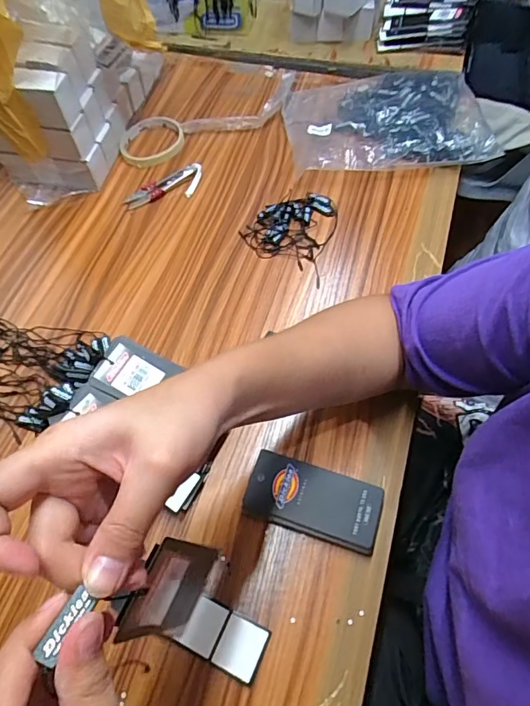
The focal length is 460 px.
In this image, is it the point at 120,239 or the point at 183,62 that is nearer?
the point at 120,239

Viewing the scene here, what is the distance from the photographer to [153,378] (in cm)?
41.0

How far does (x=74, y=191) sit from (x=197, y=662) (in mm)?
533

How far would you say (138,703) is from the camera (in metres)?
0.333

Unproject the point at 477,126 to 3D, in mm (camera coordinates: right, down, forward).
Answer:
(257, -274, 559)

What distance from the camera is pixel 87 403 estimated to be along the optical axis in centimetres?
38.6

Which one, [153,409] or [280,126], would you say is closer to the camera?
[153,409]

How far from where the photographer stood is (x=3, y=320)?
497 mm

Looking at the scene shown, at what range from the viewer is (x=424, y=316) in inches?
13.38

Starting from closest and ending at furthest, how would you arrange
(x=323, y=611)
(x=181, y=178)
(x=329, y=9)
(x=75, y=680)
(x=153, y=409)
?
(x=75, y=680), (x=153, y=409), (x=323, y=611), (x=181, y=178), (x=329, y=9)

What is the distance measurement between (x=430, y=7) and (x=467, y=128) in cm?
28.5

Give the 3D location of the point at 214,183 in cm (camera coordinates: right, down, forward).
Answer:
(-6.4, -21.5, 58.7)

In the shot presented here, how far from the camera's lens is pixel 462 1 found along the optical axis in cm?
70.8

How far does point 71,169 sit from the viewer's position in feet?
1.879

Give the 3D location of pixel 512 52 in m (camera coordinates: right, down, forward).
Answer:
(0.552, -0.671, 1.036)

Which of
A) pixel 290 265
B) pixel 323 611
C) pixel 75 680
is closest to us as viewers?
pixel 75 680

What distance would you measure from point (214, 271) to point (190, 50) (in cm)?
44.7

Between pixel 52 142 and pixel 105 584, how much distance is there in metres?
0.521

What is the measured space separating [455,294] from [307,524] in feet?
0.692

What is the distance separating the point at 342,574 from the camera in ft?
1.196

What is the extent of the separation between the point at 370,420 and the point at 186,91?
22.17 inches

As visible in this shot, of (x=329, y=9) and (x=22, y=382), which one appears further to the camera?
(x=329, y=9)

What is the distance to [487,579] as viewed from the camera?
0.911ft
